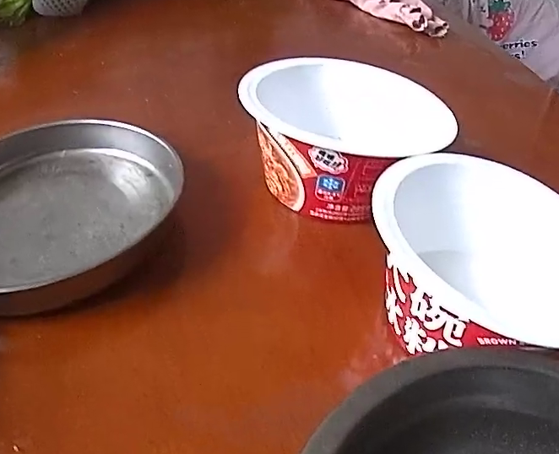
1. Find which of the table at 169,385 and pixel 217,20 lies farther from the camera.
Pixel 217,20.
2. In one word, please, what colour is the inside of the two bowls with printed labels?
White
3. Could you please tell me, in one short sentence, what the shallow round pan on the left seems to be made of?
It seems to be made of metal.
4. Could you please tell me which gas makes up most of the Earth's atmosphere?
Nitrogen gas
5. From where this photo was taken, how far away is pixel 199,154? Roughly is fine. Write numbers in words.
Thirty centimetres.
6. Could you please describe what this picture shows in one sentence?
Two red and white instant-food bowls, a shallow round metal pan and part of a dark round object are on a shiny reddish-brown table.
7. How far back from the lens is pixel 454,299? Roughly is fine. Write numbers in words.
Fifteen centimetres.
